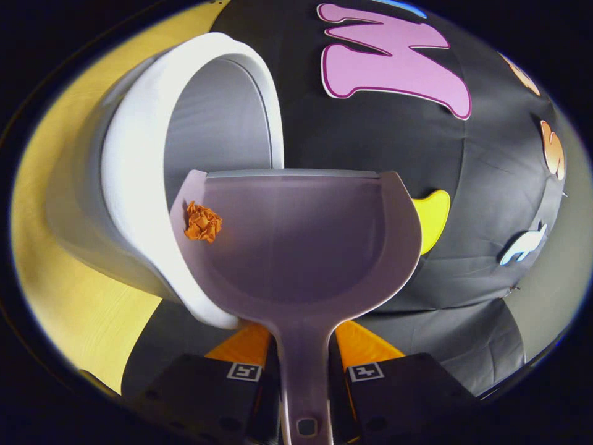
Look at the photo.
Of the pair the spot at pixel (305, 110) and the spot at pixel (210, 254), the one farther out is the spot at pixel (305, 110).
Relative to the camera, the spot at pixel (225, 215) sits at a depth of 171mm.
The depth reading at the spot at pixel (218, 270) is 152mm.
